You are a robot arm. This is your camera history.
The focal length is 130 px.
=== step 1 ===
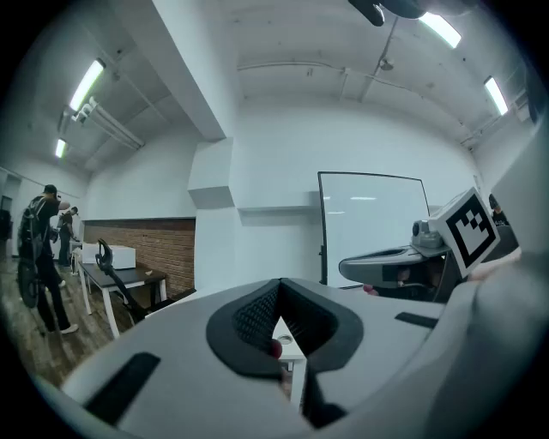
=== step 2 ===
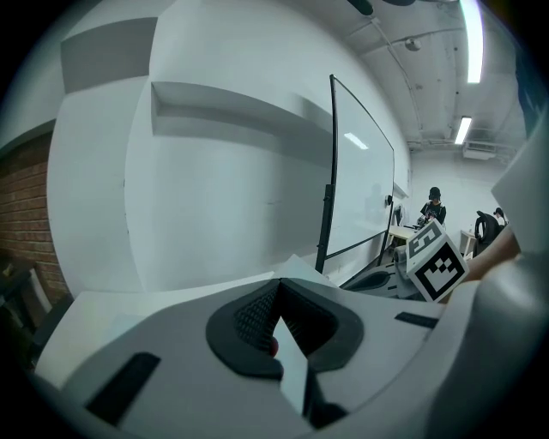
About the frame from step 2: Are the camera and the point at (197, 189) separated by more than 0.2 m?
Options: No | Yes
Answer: Yes
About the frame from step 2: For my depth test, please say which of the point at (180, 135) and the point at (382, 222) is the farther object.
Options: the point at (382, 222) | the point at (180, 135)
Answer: the point at (382, 222)
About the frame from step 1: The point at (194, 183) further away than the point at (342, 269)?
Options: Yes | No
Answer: Yes
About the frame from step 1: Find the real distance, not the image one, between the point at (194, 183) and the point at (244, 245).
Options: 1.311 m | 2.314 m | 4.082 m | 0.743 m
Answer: 0.743 m
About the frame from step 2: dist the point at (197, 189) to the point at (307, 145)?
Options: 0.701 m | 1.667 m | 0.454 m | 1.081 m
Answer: 0.701 m
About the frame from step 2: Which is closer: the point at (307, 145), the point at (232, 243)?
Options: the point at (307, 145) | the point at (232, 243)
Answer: the point at (232, 243)
